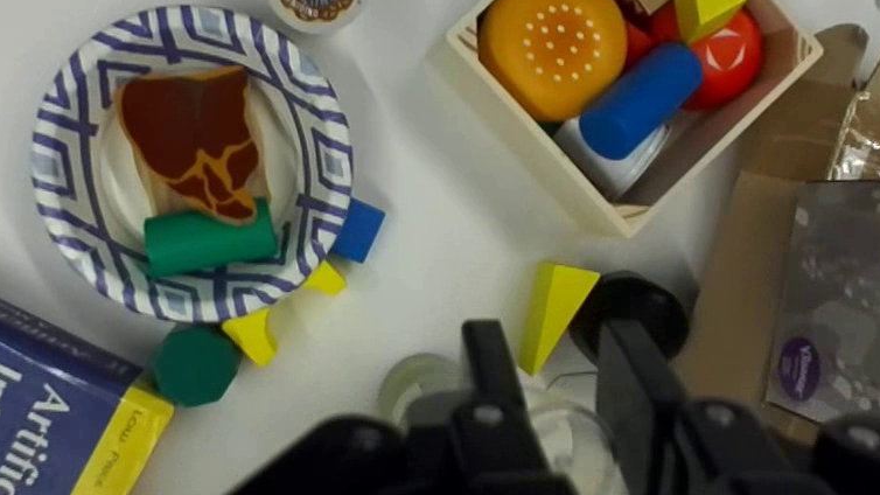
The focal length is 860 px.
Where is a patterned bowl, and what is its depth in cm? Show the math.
Location: (177, 39)
Opposite edges: (32, 164), (351, 164)
Span in the image = 351 - 32 = 319 px
True span ≈ 14.9 cm
Distance from the camera = focal length · true span / span in the image = 860 · 14.9 / 319 = 40.2 cm
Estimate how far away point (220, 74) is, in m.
0.423
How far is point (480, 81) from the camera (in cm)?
40.7
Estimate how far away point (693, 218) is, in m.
0.483
